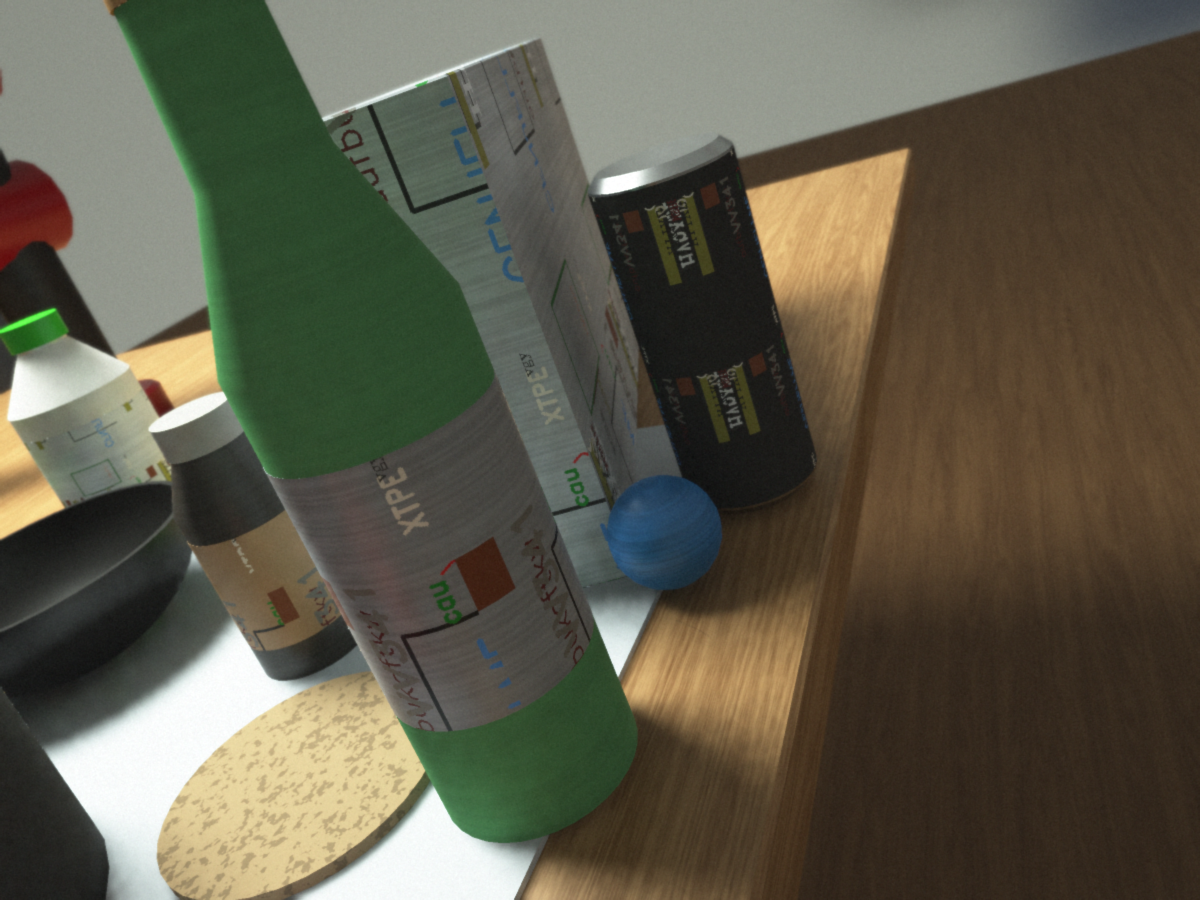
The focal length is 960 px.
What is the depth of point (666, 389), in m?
0.351
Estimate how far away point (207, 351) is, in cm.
105.5
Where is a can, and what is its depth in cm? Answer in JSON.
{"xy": [706, 319], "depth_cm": 33.0}
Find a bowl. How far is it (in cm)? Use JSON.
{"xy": [100, 604], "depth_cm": 39.4}
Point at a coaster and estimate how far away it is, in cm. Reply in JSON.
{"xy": [292, 796], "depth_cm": 29.6}
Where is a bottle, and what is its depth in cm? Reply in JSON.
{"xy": [79, 412], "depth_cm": 50.0}
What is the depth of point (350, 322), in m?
0.199
